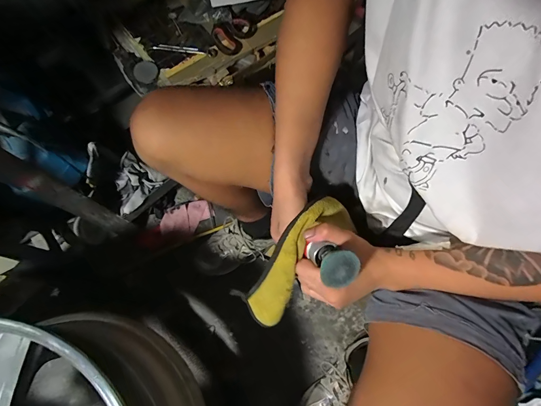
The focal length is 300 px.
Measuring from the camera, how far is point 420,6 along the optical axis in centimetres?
20.7

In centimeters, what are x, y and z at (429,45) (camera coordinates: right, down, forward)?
(11.9, -11.8, 22.1)

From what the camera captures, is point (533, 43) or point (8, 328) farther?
point (8, 328)

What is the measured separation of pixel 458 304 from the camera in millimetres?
340

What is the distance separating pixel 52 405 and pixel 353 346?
610mm

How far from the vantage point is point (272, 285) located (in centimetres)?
39.4

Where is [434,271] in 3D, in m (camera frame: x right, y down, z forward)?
(0.198, 0.083, 0.356)

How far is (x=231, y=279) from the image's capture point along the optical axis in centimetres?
81.8

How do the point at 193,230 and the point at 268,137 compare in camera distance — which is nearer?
the point at 268,137

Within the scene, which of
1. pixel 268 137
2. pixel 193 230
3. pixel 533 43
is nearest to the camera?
pixel 533 43

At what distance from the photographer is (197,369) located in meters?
0.636

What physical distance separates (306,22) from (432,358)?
1.294ft

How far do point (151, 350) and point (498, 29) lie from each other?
63.6 cm

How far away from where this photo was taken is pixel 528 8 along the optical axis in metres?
0.168

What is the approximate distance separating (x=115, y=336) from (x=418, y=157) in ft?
1.927

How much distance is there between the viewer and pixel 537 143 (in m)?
0.198

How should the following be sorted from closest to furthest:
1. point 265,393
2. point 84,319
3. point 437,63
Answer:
point 437,63
point 84,319
point 265,393

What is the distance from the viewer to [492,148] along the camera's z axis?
0.775 feet

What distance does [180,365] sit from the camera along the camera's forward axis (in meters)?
0.572

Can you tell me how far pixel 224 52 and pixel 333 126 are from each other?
1.135 feet

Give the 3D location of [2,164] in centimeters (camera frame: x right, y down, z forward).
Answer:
(-40.2, -5.7, 44.3)

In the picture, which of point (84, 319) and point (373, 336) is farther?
point (84, 319)

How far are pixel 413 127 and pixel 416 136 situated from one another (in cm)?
1.0
